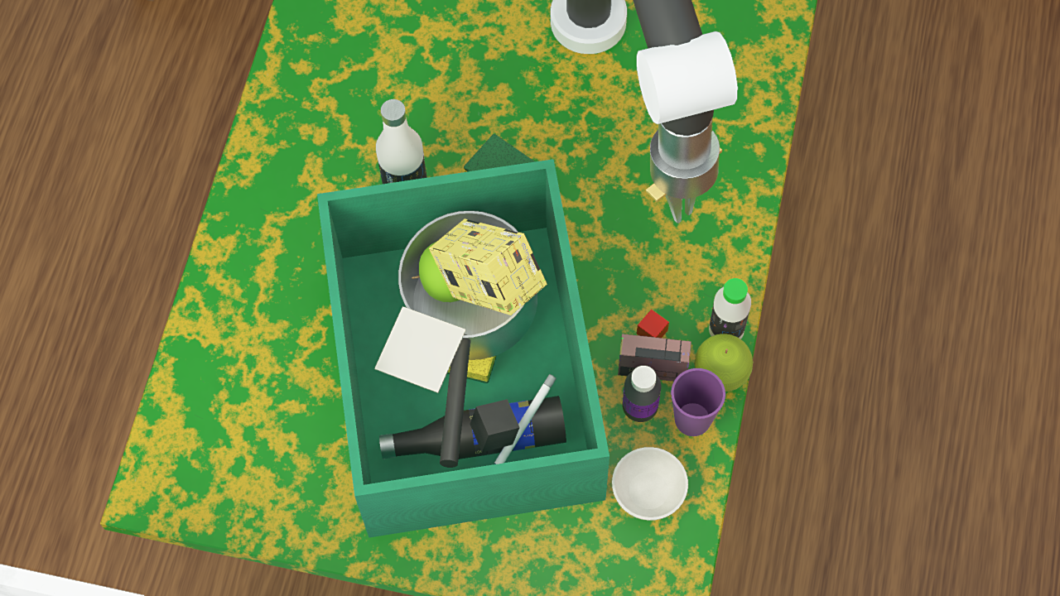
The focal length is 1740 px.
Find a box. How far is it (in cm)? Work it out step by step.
Pixel: (654, 356)
Opposite edges: (619, 354), (688, 362)
Size in pixels = √((688 - 619)² + (362 - 354)²) = 69 px
Real size ≈ 8.7 cm
Distance from the camera = focal length × real size / size in pixels = 1740 × 8.7 / 69 = 219.4 cm
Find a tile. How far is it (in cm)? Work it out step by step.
Pixel: (420, 349)
Opposite edges: (406, 380), (433, 318)
Size in pixels = √((433 - 406)² + (380 - 318)²) = 68 px
Real size ≈ 8.4 cm
Distance from the camera = focal length × real size / size in pixels = 1740 × 8.4 / 68 = 214.9 cm
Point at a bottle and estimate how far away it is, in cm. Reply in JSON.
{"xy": [641, 394], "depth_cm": 216.0}
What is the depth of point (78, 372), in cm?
321.5
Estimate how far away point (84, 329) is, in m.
3.250
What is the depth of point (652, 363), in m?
2.207
